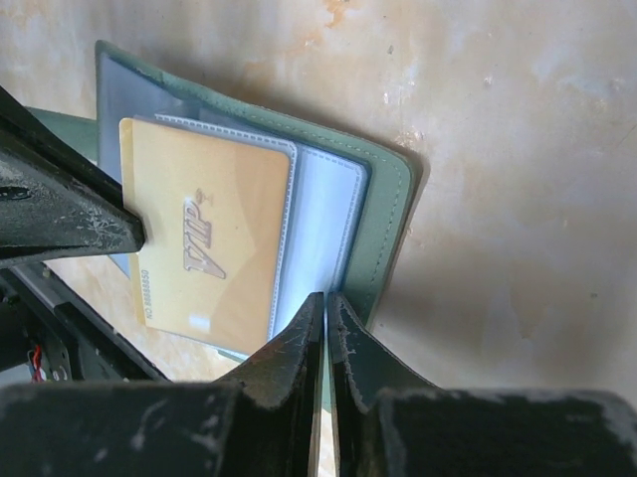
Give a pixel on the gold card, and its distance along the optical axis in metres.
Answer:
[205, 234], 0.149 metres

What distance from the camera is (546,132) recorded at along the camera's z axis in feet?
0.317

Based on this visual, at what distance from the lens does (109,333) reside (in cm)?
32.4

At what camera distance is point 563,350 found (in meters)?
0.105

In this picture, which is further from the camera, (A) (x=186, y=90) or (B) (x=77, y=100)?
(B) (x=77, y=100)

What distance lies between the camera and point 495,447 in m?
0.030

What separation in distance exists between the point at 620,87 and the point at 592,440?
0.084 metres

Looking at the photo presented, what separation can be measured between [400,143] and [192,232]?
0.250 ft

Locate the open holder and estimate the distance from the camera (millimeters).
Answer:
(384,209), 128 millimeters

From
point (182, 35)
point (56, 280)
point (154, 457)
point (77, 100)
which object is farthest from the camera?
point (56, 280)

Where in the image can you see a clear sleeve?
[324,199]

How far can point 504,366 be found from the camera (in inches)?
4.61

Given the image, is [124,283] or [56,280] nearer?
[124,283]

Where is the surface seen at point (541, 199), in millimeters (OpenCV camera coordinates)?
(54, -9, 101)

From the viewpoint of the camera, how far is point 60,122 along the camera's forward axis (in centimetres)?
20.6

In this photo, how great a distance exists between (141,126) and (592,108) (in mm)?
123

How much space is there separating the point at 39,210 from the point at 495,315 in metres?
0.146

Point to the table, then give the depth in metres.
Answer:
(563, 149), 0.095 metres

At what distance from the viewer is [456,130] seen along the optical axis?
0.111 meters

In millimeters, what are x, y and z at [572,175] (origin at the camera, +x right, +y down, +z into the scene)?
(58, -14, 95)

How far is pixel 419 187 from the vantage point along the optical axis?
0.122 meters
